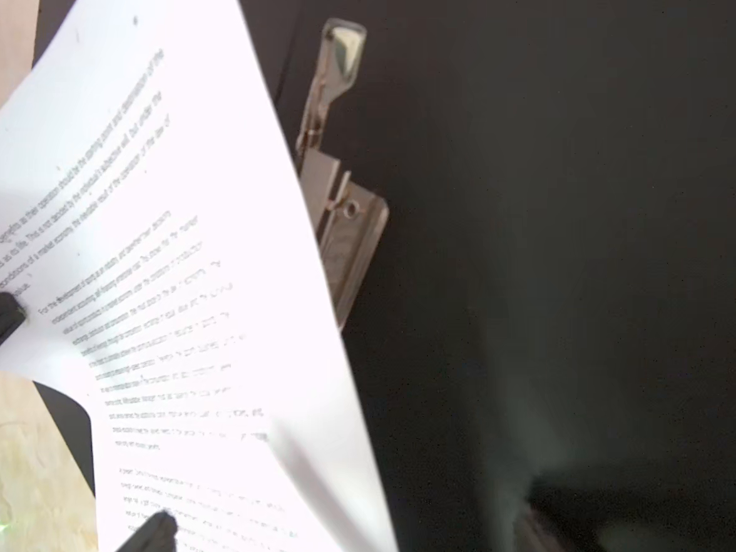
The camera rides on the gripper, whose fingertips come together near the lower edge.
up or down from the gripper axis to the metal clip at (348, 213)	up
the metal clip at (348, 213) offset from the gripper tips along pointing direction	5.2 cm
